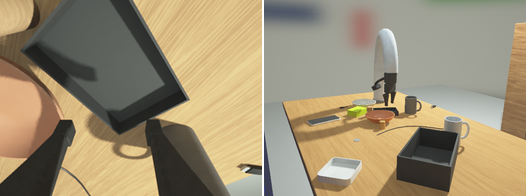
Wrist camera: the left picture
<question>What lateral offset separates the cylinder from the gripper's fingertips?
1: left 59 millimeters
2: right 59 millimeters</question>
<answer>1</answer>
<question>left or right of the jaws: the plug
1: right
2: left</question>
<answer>1</answer>
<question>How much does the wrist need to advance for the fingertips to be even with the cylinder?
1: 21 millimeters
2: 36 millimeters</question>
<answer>1</answer>
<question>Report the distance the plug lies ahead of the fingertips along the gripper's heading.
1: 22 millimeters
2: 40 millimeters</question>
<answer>2</answer>
